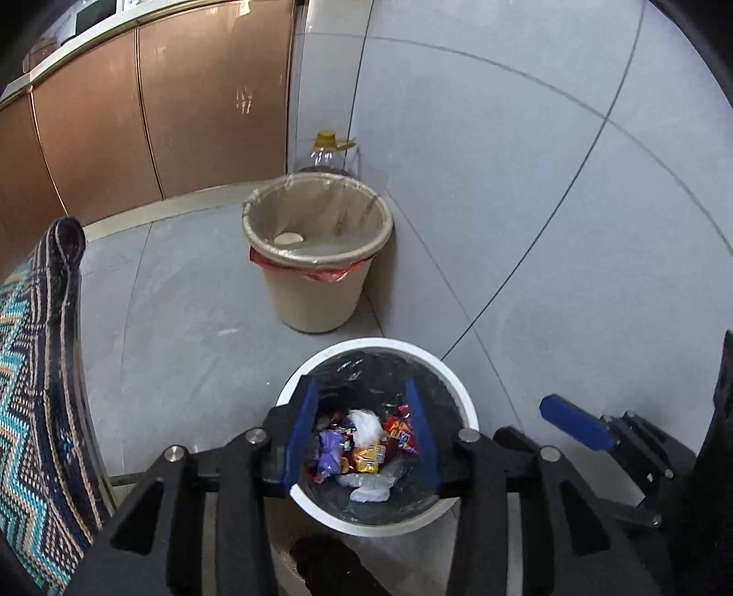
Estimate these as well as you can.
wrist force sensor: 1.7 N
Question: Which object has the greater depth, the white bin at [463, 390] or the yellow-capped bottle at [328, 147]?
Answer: the yellow-capped bottle

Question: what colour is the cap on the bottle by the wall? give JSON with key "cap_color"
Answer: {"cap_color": "yellow"}

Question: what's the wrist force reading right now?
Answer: 1.7 N

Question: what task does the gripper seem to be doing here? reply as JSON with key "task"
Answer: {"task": "picking up or dropping trash at a bin"}

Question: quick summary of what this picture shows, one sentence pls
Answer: A black gripper with blue finger pads is over a round, black-lined bin holding colourful wrappers, with another lined bin and a bottle behind it on a grey tiled floor.

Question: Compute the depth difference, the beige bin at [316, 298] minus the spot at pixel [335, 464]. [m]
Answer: around 0.175m

